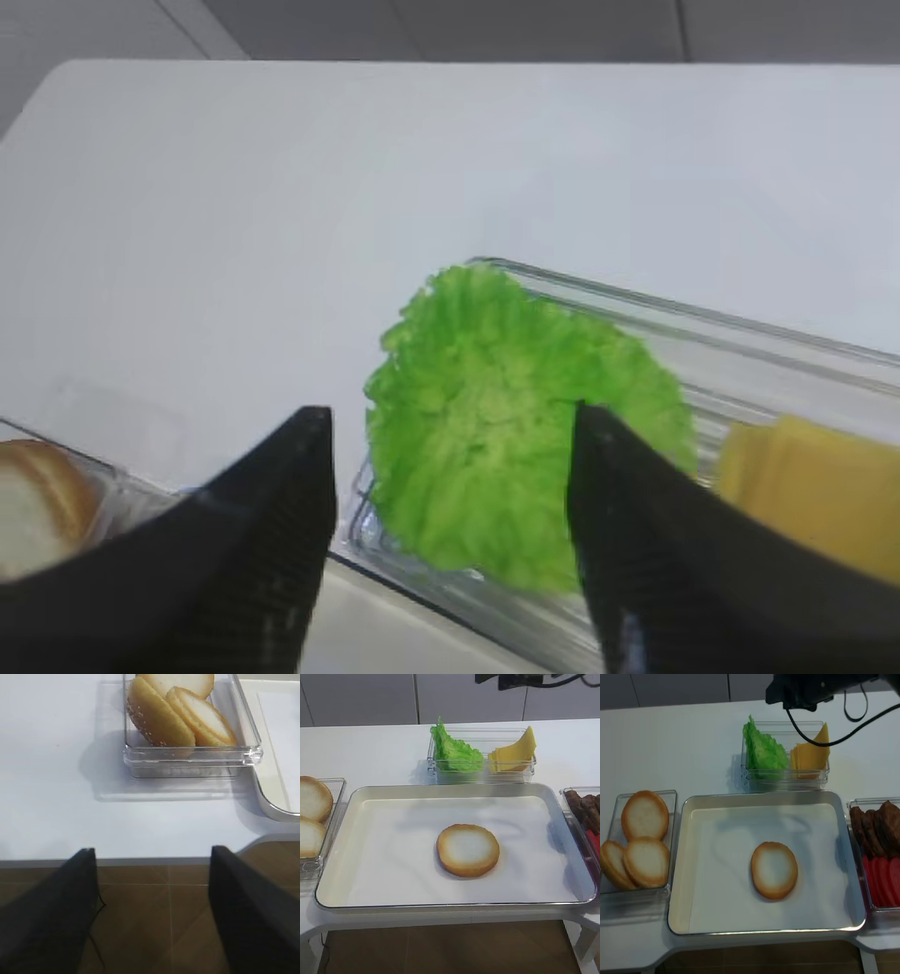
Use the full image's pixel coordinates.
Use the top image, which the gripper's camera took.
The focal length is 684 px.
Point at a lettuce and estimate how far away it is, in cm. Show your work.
Pixel: (514, 421)
Edges: (460, 568), (582, 312)
Size in the image = √((582 - 460)² + (568 - 312)²) = 284 px
True size ≈ 11.8 cm
Depth = focal length × true size / size in the image = 684 × 11.8 / 284 = 28.4 cm
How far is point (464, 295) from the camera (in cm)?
27.8
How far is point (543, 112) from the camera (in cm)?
42.5
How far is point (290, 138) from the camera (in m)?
0.508
